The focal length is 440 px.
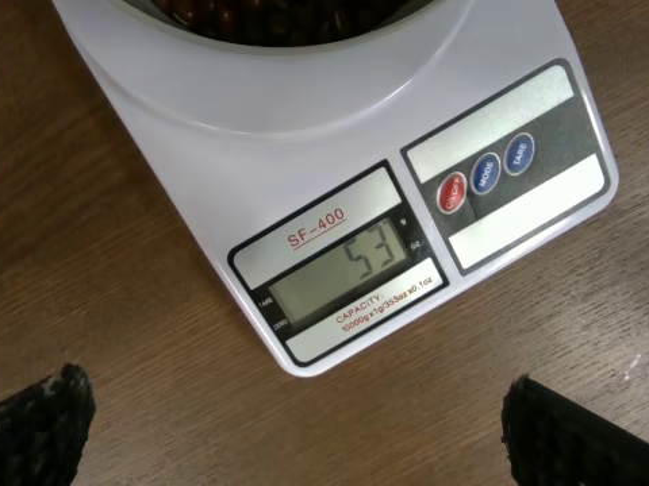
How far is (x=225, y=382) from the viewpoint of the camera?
18.7 cm

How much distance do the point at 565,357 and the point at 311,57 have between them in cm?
16.9

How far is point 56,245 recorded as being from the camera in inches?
6.85

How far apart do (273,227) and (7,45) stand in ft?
0.416

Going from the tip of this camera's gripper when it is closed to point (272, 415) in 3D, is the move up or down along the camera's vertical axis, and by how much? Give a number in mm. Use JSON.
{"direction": "down", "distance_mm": 42}

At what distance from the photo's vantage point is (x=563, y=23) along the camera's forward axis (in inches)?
6.26

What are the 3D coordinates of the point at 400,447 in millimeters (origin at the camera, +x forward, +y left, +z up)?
(198, -34, -92)

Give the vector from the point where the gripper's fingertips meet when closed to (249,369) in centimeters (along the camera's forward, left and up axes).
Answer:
(9.2, 2.7, -2.0)

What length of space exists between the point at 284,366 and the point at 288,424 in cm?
3.8

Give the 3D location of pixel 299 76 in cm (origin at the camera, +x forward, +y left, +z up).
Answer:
(13.9, 0.8, 5.3)

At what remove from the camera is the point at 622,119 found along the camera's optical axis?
0.619 ft

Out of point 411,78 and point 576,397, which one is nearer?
point 411,78

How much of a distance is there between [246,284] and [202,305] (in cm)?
3.3

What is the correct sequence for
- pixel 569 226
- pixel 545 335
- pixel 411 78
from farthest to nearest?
pixel 545 335 > pixel 569 226 > pixel 411 78

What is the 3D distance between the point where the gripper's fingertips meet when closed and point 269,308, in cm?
7.2

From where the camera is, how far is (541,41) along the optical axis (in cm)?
15.9

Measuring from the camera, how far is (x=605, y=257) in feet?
0.642

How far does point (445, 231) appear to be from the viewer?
169 millimetres

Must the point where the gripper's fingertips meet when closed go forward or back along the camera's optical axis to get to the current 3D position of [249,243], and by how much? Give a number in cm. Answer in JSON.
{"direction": "forward", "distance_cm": 6.3}

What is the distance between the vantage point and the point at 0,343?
17.7cm

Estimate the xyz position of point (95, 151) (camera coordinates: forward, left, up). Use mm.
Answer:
(171, 92, 36)

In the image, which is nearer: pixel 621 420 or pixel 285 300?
pixel 285 300

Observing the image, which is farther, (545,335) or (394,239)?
(545,335)

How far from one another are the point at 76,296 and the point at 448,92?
6.55 inches

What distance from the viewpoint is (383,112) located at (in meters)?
0.156

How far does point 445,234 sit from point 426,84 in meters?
0.055

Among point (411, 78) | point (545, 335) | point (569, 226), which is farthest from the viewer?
point (545, 335)
